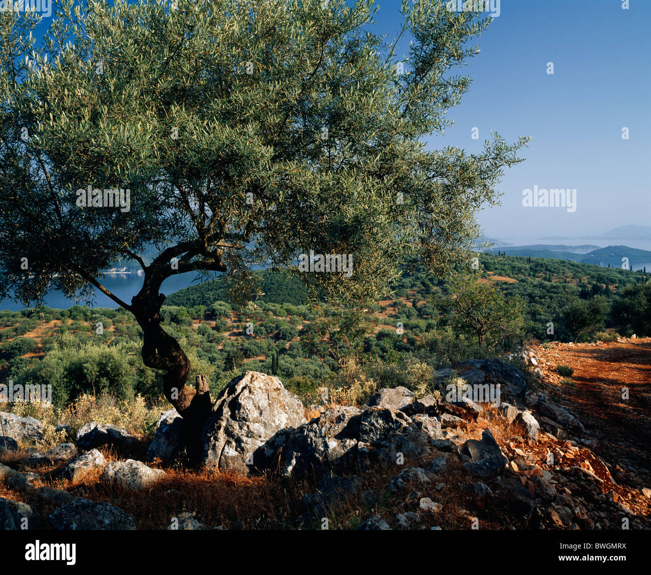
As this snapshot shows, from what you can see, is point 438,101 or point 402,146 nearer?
point 402,146

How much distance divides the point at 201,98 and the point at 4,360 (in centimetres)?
4118

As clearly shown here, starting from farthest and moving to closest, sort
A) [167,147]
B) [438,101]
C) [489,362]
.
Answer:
1. [489,362]
2. [438,101]
3. [167,147]

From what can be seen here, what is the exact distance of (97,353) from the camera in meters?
19.0

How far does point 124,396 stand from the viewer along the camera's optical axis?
18.9 meters

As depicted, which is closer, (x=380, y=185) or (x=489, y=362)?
(x=380, y=185)

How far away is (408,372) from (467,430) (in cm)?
418

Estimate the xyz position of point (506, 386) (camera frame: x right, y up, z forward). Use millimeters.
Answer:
(5166, -2838, 9945)

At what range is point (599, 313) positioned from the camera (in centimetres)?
2867

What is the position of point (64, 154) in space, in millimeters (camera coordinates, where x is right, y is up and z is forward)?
(-3990, 2032, 5320)

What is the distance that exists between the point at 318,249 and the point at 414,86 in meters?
4.32

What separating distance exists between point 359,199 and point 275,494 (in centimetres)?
561

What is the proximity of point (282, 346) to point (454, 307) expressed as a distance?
28488mm

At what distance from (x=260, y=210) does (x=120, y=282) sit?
21973mm

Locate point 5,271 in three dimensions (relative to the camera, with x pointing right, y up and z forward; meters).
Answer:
(-6.44, 0.31, 6.99)

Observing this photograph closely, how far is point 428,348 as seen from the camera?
16609 millimetres

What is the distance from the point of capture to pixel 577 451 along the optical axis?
22.2 ft

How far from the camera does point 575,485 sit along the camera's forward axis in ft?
17.9

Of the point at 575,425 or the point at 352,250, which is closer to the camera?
the point at 352,250

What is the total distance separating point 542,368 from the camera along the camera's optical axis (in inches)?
517

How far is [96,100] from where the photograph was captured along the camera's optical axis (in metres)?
5.68

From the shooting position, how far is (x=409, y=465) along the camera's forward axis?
610cm

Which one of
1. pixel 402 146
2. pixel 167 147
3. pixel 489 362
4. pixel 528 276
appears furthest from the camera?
pixel 528 276
